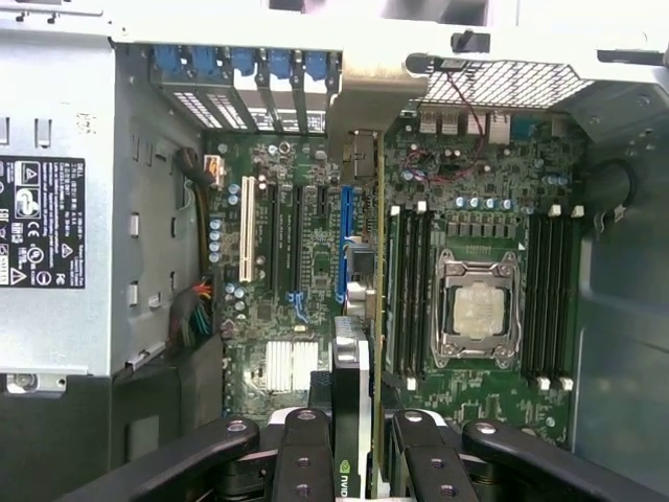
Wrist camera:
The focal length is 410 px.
Q1. How far would I have to move to get from the motherboard at pixel (471,209) to the gpu at pixel (350,361) in a straight line?
A1. approx 262 millimeters

Q2. Tell me how far it is between point (609,452) and point (133,72).
A2. Just about 417 millimeters.

Q3. Could you work out the distance between point (183,41) and point (300,74)?
A3. It comes to 68 millimeters.

